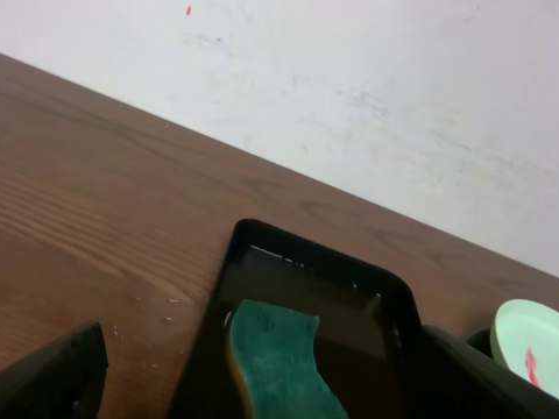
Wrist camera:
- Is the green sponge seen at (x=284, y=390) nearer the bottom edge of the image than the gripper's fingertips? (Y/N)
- Y.
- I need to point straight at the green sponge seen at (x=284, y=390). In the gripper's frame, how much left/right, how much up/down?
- The gripper should go 1.6cm to the right and 14.1cm down.
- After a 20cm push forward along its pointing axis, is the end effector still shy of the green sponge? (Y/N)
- N
